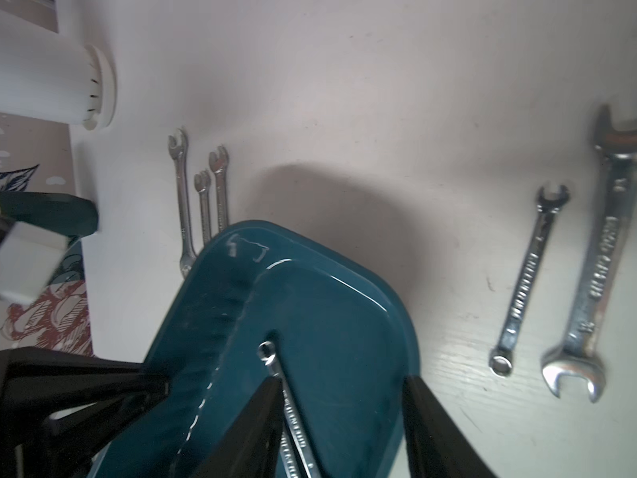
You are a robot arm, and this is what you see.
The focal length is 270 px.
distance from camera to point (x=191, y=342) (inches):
8.1
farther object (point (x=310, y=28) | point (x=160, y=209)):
point (x=160, y=209)
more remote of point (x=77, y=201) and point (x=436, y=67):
point (x=77, y=201)
